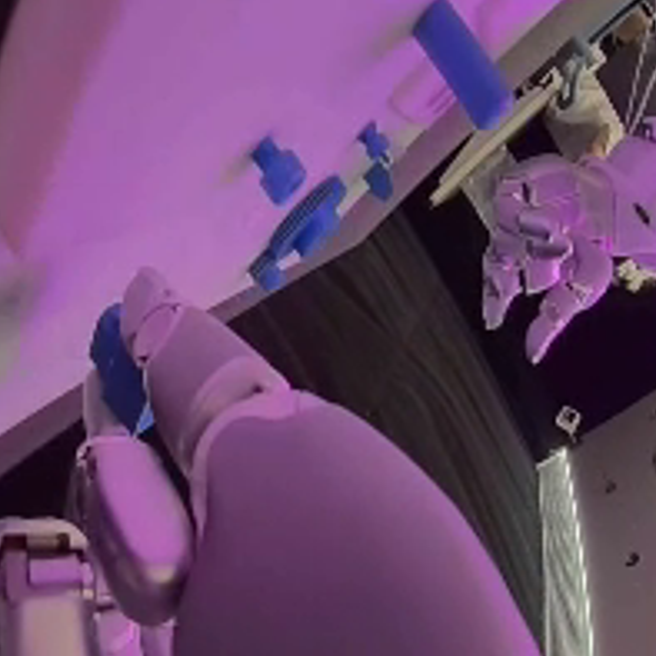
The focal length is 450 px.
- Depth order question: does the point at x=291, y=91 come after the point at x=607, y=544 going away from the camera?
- No
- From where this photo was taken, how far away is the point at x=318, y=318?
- ~1319 mm
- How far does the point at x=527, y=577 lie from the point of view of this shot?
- ~1896 mm
